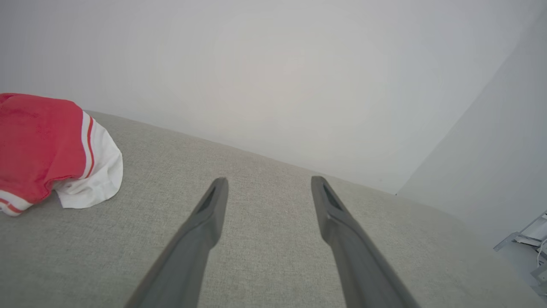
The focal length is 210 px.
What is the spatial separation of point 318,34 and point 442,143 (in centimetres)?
54.4

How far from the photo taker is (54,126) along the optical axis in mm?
209

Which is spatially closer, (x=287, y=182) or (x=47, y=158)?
(x=47, y=158)

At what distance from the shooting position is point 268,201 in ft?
0.99

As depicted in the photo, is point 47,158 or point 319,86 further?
point 319,86

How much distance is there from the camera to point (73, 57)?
1.479 feet

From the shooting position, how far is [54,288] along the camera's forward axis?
152 mm

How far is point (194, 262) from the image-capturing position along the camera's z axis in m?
0.06

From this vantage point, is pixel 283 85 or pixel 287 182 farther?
pixel 283 85

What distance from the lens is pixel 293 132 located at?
0.61m

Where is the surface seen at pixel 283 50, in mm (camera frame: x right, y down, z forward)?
(26, -228, 489)

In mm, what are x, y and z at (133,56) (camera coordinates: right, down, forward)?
(-314, -208, 463)

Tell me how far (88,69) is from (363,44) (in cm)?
65.0

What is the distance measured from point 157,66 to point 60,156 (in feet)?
1.16

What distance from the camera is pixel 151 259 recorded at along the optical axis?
0.623 ft

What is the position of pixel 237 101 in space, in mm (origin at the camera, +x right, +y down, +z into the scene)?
(-90, -122, 544)

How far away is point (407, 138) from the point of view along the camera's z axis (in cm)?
65.3

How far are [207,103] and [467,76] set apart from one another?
71.5 centimetres

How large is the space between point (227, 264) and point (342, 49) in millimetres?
505

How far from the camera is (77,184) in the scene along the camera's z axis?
211 mm

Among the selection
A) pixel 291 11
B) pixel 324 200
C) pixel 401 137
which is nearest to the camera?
pixel 324 200

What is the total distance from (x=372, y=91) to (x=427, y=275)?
43.9 cm

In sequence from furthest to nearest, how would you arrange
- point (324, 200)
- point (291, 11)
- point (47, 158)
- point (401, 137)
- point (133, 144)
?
point (401, 137) → point (291, 11) → point (133, 144) → point (47, 158) → point (324, 200)
